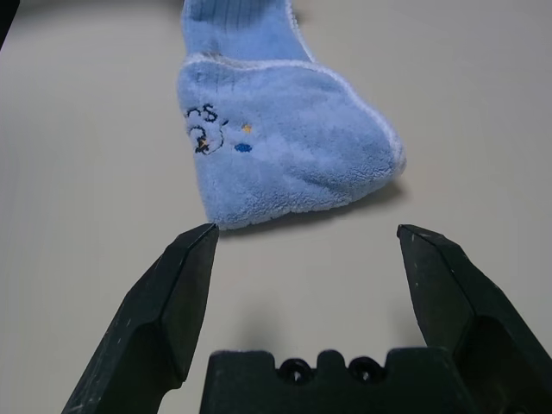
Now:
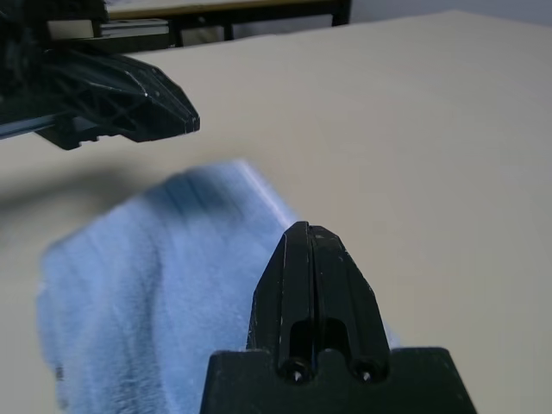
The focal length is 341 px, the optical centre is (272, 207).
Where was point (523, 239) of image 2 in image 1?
[529, 125]
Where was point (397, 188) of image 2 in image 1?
[441, 73]
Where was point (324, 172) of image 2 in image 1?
[384, 50]
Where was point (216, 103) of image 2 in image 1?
out of view
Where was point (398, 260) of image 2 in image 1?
[416, 114]
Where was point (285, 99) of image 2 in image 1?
out of view
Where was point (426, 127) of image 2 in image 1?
[498, 34]
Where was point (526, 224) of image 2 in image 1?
[540, 118]
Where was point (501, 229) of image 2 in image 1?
[514, 116]
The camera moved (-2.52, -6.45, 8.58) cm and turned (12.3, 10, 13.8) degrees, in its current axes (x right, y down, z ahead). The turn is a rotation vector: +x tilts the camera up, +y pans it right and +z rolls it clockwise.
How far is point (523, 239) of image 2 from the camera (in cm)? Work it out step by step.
Match in image 1: (529, 125)
Lens distortion: small
Without the rotation = (529, 125) rotated by (-12.3, -10, -13.8) degrees = (424, 160)
Disparity in x = 424 − 523 = -99 px
Pixels from centre = 424 − 272 = 152 px
Depth = (focal length × move right − pixels from centre × move ahead) ÷ disparity = (341 × (-2.52) − 152 × 8.58) ÷ (-99) = (-859.32 − 1304.16) ÷ (-99) = -2163.48 ÷ (-99) = 21.9 cm
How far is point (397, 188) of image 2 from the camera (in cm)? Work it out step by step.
Match in image 1: (441, 73)
Lens distortion: small
Without the rotation = (441, 73) rotated by (-12.3, -10, -13.8) degrees = (341, 132)
Disparity in x = 341 − 397 = -56 px
Pixels from centre = 341 − 272 = 69 px
Depth = (focal length × move right − pixels from centre × move ahead) ÷ disparity = (341 × (-2.52) − 69 × 8.58) ÷ (-56) = (-859.32 − 592.02) ÷ (-56) = -1451.34 ÷ (-56) = 25.9 cm
